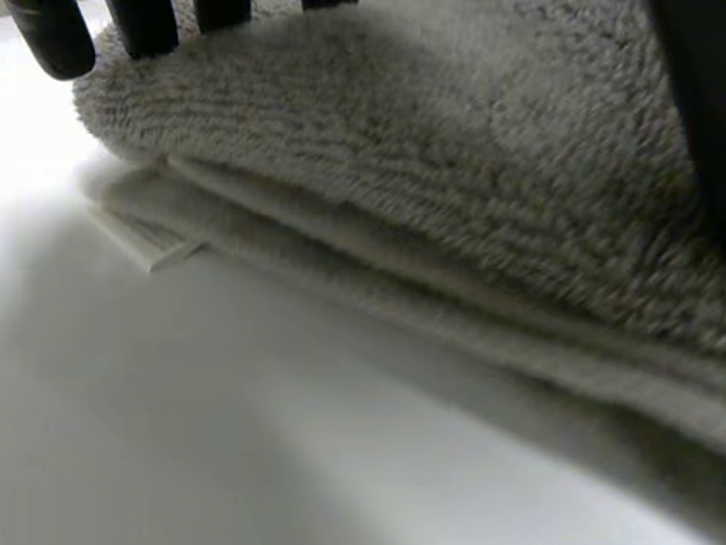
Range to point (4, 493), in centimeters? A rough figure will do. About 20 cm
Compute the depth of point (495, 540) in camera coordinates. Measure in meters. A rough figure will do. About 0.19 m
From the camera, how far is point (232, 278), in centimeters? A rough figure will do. About 28 cm
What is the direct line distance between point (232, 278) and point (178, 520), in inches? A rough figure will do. About 4 in
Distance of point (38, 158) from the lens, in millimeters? About 361 mm
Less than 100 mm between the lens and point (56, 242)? No
